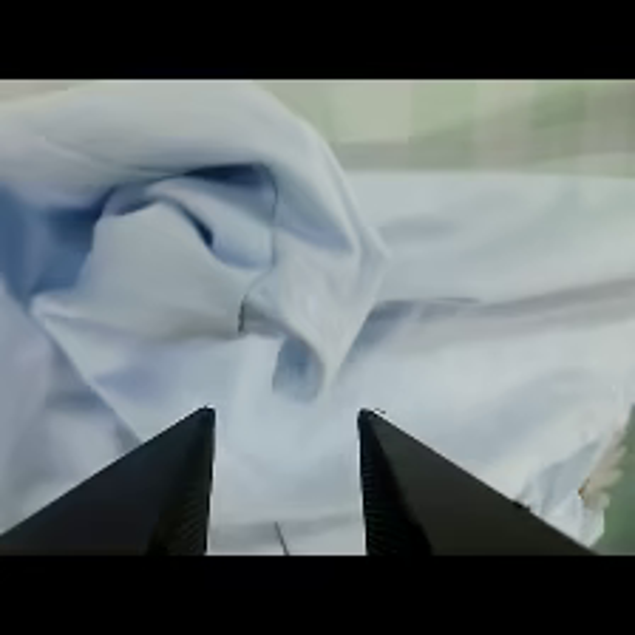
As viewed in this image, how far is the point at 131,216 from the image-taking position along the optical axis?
0.242 meters

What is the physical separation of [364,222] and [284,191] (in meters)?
0.044

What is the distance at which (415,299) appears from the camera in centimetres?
33.2

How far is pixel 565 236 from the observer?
36.8cm

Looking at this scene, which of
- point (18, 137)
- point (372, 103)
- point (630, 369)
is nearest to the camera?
point (18, 137)

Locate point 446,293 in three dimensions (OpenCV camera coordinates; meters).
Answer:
(0.075, -0.018, 0.340)

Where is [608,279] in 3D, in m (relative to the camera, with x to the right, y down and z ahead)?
(0.183, -0.029, 0.400)

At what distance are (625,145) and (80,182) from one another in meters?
0.292

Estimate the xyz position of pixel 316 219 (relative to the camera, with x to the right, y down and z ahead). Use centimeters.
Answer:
(0.8, -4.4, 27.7)

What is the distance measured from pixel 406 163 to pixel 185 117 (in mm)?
107

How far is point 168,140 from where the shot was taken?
0.238m

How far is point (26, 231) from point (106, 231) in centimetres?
2.6

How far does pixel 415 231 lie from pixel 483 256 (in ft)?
0.163

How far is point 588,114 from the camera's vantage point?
34.8 centimetres

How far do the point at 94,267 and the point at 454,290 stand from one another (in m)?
0.181

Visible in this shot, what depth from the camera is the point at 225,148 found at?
0.250 metres

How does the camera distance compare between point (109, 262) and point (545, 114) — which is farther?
point (545, 114)

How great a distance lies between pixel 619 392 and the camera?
444mm

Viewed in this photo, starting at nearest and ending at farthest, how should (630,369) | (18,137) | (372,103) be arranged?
1. (18,137)
2. (372,103)
3. (630,369)

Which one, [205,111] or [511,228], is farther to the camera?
[511,228]

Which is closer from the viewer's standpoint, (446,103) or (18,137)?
(18,137)

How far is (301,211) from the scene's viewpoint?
0.899ft

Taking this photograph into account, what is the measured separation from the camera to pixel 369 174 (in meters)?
0.291
